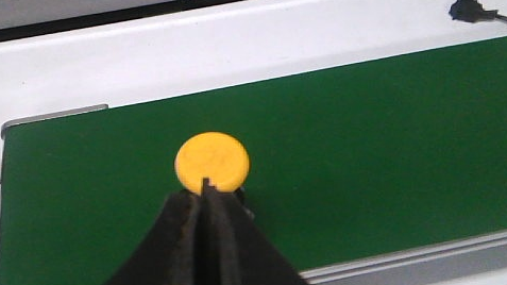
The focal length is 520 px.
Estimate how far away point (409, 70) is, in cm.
39.1
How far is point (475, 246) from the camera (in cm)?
31.9
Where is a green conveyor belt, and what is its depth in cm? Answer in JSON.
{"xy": [408, 151], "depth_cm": 34.9}
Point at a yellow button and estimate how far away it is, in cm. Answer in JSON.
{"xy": [215, 156], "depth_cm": 29.3}
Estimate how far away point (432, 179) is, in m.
0.34
